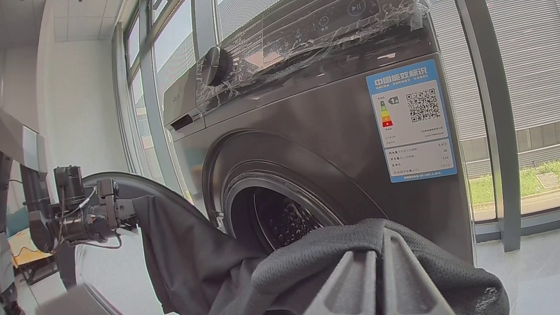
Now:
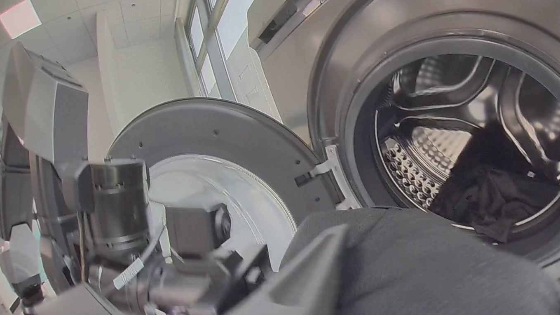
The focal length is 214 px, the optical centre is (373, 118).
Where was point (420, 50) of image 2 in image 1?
[261, 182]
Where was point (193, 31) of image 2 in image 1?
[131, 39]
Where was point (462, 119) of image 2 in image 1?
hidden
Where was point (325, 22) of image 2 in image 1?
[208, 140]
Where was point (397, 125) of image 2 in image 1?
hidden
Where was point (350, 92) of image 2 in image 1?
[226, 189]
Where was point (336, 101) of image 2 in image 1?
[220, 191]
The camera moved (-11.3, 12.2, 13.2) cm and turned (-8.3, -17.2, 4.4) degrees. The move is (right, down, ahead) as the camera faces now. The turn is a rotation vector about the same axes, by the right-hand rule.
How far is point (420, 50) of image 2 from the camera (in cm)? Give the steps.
Same point in image 1: (261, 182)
Lens distortion: too large to triangulate
Depth by eye ~ 19.7 cm
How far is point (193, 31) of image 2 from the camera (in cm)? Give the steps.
Same point in image 1: (131, 39)
Lens distortion: too large to triangulate
Depth by eye ~ 265.7 cm
